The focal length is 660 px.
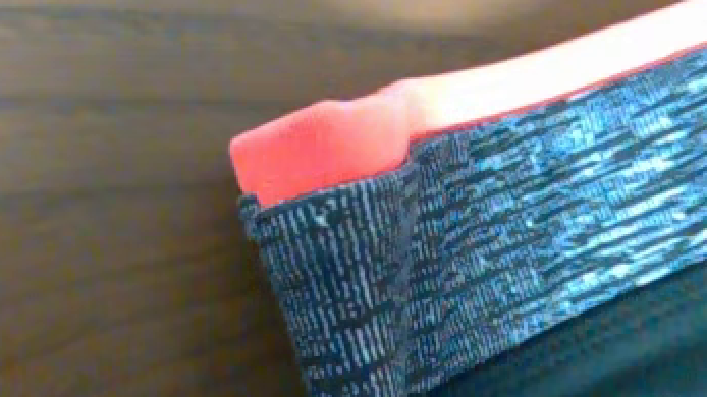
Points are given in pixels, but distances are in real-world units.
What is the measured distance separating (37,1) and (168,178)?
3.4 centimetres

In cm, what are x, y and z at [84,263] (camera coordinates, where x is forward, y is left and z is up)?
(10.0, 4.0, -1.0)

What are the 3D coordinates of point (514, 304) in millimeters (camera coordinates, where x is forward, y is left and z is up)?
(105, -26, -17)

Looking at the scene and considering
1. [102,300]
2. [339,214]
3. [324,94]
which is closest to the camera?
[339,214]

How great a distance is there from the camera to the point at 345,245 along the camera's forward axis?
0.08 meters

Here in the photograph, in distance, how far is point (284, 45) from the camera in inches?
4.74

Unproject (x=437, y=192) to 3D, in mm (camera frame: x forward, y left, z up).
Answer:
(103, -13, 1)

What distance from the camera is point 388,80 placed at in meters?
0.13

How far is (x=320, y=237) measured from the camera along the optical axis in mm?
79

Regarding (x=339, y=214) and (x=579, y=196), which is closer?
(x=339, y=214)

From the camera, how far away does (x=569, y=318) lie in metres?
0.11

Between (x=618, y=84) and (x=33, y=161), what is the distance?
9.5 cm

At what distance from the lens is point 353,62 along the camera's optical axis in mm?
126

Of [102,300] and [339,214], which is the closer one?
[339,214]

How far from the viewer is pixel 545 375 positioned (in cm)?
10.6

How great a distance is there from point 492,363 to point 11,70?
0.09m

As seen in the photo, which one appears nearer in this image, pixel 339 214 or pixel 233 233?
pixel 339 214

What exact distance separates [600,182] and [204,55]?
7.0 cm

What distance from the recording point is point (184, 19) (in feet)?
0.37

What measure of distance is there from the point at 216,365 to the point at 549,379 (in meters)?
0.05

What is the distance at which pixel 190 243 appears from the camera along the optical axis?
107mm

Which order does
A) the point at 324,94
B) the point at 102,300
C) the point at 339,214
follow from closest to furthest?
the point at 339,214 → the point at 102,300 → the point at 324,94

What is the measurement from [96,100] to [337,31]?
46 mm
